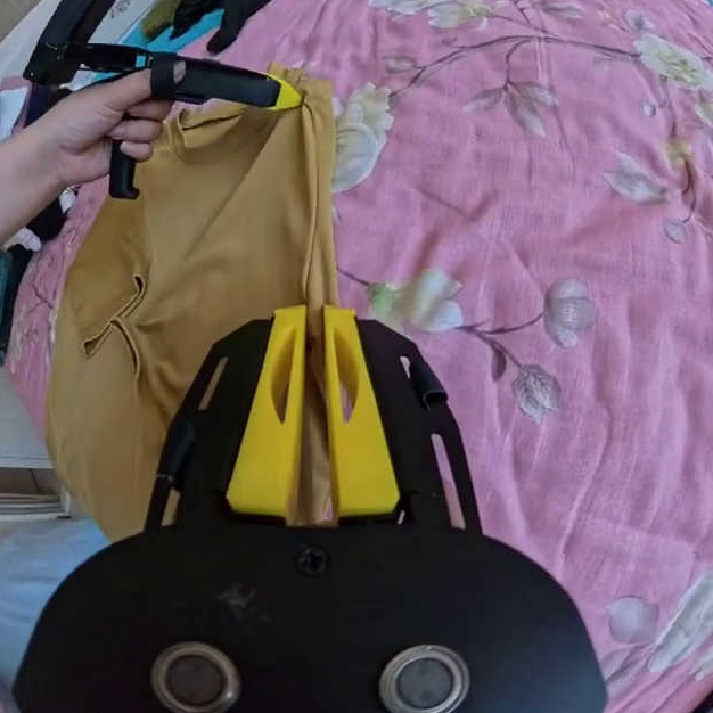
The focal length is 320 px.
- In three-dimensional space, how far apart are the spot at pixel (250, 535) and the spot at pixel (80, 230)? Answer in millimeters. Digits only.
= 598
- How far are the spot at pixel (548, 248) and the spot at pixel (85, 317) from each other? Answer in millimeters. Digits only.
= 481
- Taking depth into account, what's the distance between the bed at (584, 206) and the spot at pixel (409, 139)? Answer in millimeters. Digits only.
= 132
